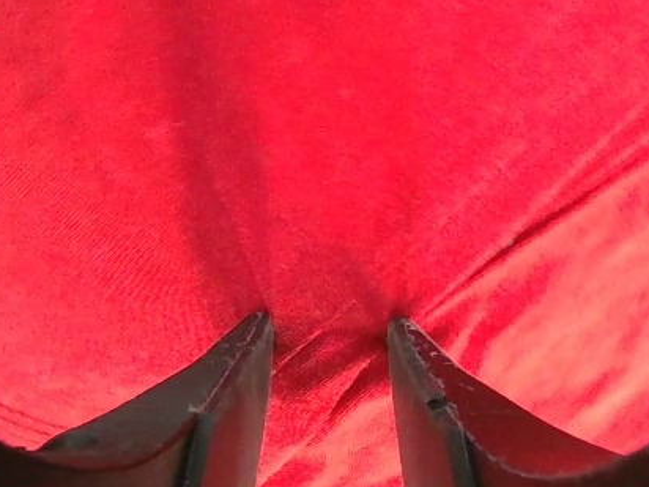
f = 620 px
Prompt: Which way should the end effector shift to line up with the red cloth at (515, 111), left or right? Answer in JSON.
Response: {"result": "right"}

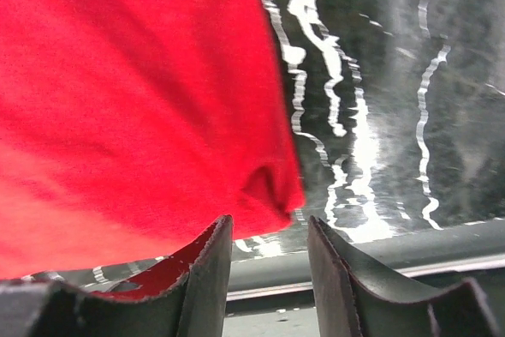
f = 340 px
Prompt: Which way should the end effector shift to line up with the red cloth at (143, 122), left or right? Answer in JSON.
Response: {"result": "left"}

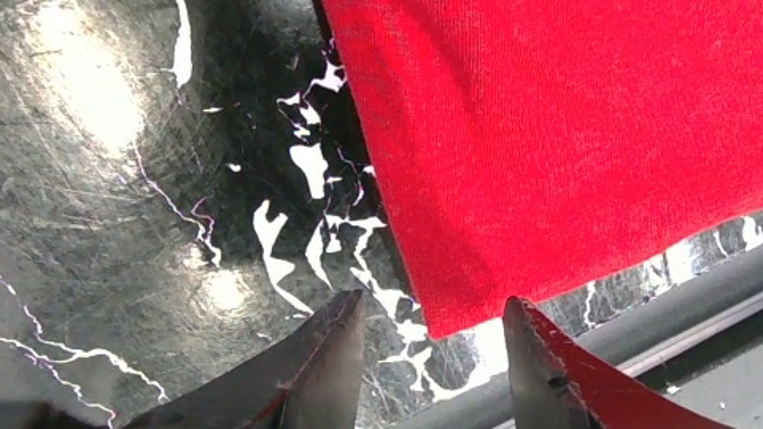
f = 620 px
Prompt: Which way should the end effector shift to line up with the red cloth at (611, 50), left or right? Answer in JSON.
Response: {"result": "right"}

